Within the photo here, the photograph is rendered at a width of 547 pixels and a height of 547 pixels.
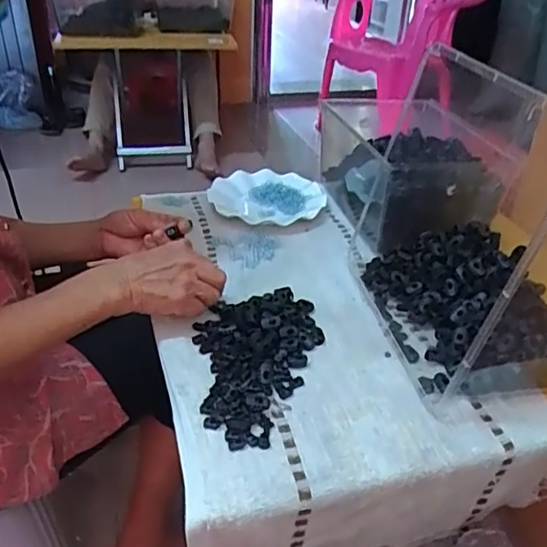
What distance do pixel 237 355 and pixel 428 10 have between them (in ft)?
5.639

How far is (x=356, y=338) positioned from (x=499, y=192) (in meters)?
0.293

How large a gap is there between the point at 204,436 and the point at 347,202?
1.579 feet

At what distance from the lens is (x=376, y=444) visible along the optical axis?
52.0 centimetres

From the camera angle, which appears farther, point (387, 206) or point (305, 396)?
point (387, 206)

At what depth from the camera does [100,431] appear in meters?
0.664

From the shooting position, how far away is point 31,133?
203.3 cm

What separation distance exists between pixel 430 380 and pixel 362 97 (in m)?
2.125

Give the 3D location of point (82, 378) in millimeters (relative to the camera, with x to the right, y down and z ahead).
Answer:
(-218, 120, 655)

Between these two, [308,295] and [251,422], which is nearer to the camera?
[251,422]

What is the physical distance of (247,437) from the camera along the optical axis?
1.698 ft

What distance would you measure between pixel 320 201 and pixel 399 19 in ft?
6.451

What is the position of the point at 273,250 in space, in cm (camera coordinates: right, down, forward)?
(0.0, -3.1, 78.4)

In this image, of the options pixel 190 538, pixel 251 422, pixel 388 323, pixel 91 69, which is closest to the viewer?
pixel 190 538

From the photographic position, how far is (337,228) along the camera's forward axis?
33.03 inches

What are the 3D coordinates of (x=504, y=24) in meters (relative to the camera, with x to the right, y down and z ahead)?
(0.963, -1.041, 2.397)

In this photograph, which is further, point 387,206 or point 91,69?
point 91,69

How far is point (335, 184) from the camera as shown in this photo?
94.9 centimetres

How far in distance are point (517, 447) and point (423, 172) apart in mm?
365

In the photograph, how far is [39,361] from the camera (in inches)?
25.40

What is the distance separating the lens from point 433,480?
50.9 cm

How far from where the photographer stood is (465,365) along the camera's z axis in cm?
51.3

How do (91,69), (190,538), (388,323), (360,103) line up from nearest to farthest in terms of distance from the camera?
(190,538) → (388,323) → (91,69) → (360,103)
